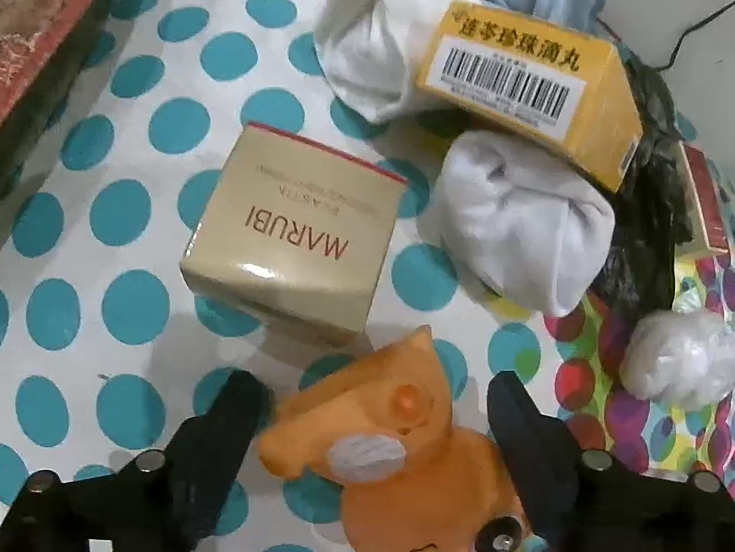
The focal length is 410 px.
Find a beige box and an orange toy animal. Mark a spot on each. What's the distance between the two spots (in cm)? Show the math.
Beige box: pixel (292, 236), depth ≈ 9.0 cm
Orange toy animal: pixel (429, 498), depth ≈ 8.7 cm
Difference across the image ≈ 6.9 cm
Depth difference = 9.0 - 8.7 = 0.3 cm
Distance = sqrt(difference across the image^2 + depth difference^2) = sqrt(6.9^2 + 0.3^2) = 6.9 cm
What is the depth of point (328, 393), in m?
0.092
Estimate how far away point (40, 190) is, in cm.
11.2
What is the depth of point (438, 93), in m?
0.104
